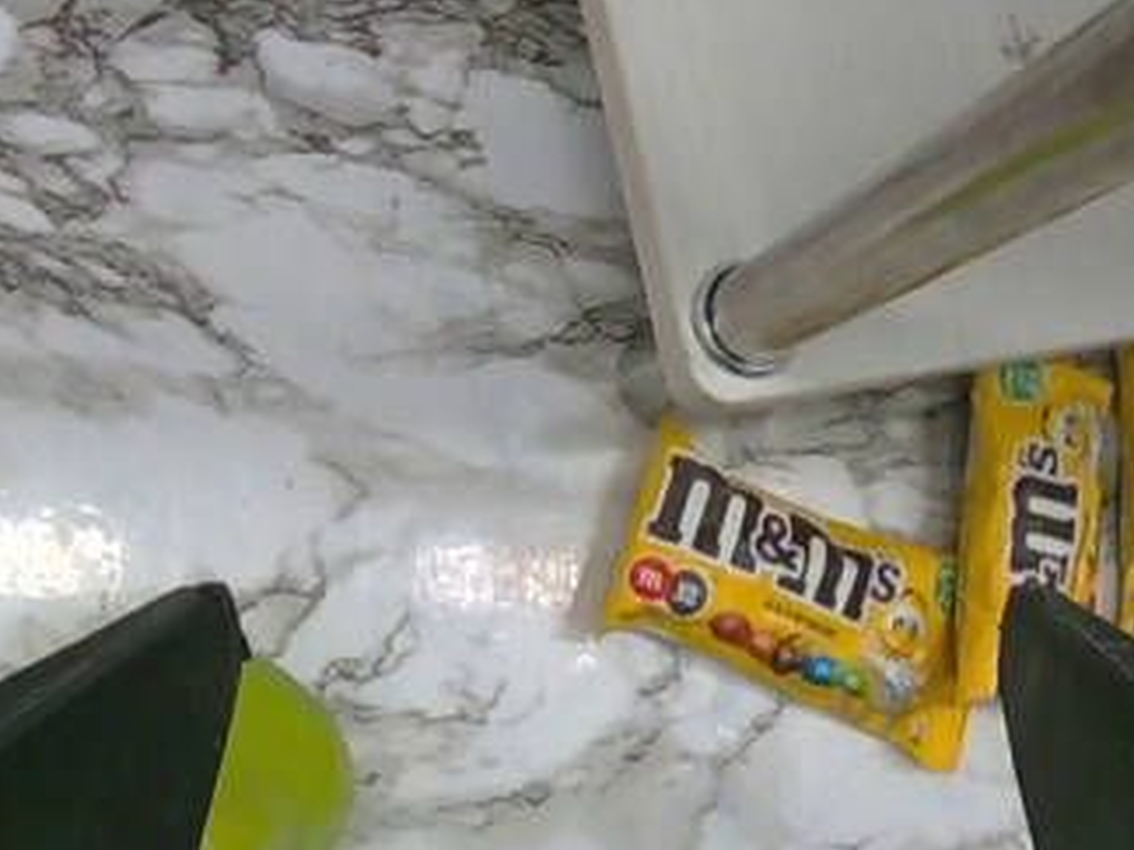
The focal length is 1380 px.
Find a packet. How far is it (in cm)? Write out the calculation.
Position in the image: (827, 610)
Edge pixels: (768, 684), (839, 524)
Size in the image = √((839 - 768)² + (684 - 524)²) = 175 px
Real size ≈ 5.1 cm
Distance = focal length × real size / size in the image = 1380 × 5.1 / 175 = 40.2 cm
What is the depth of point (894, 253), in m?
0.28
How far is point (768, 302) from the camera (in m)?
0.32
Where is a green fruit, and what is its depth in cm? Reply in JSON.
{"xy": [285, 785], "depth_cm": 28.4}
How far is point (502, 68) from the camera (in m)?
0.41
